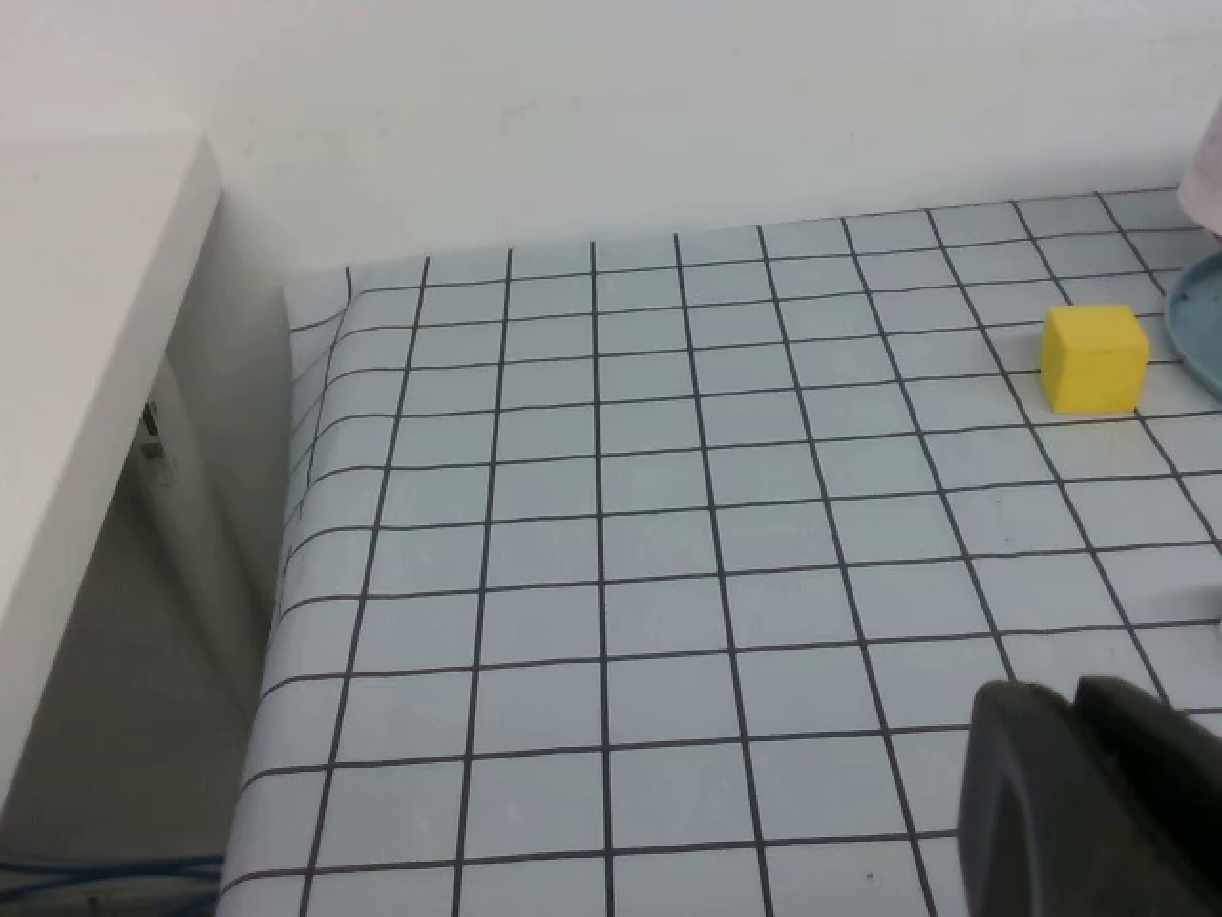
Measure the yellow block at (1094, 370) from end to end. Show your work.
True size ≈ 5.2 cm
Opposite edges: (1094, 306), (1094, 411)
Size in pixels = 411 − 306 = 105 px
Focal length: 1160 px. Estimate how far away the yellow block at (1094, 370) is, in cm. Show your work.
Distance = focal length × true size / size in pixels = 1160 × 5.2 / 105 = 57.4 cm
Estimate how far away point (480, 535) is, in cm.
53.5
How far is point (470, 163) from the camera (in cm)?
72.1
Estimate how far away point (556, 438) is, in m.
0.590
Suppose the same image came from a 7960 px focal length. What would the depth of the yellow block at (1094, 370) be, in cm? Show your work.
Distance = focal length × true size / size in pixels = 7960 × 5.2 / 105 = 394.2 cm
